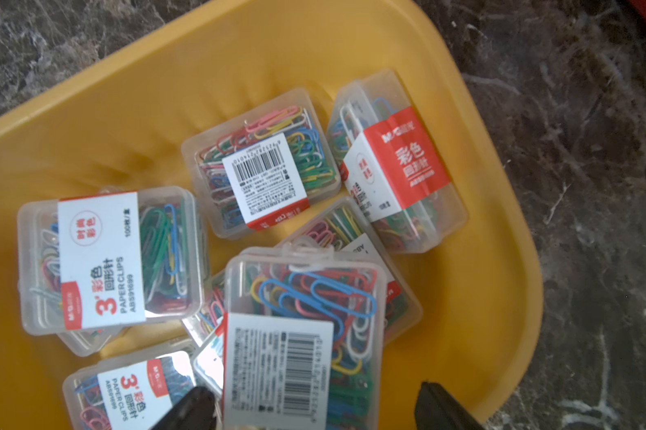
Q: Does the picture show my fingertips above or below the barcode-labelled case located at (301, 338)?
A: The fingertips appear below the barcode-labelled case located at (301, 338) in the picture.
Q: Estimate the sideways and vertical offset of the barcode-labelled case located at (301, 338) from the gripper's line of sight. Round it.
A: I'd say 0 in left and 1 in up.
